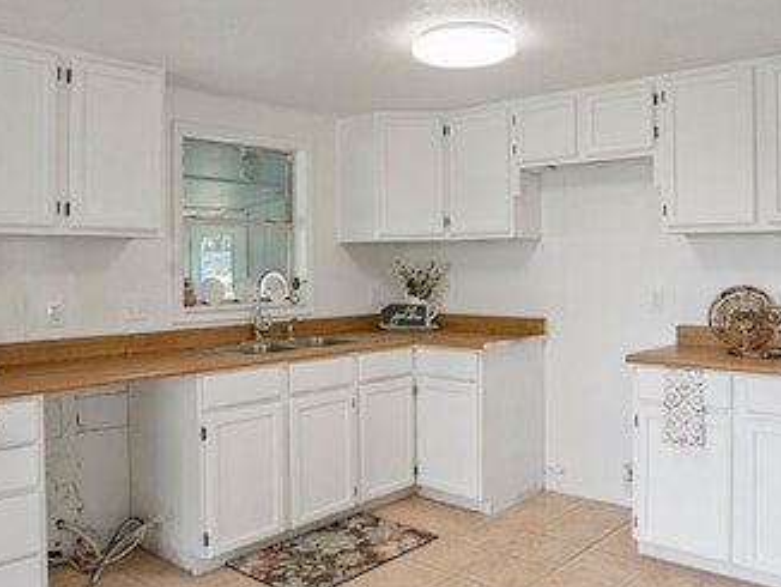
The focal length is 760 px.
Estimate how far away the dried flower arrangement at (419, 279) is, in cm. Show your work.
Endpoints: (396, 272), (448, 272)
True size ≈ 32.8 cm
Size in the image = 448 - 396 = 52 px
Depth = focal length * true size / size in the image = 760 * 32.8 / 52 = 479.4 cm
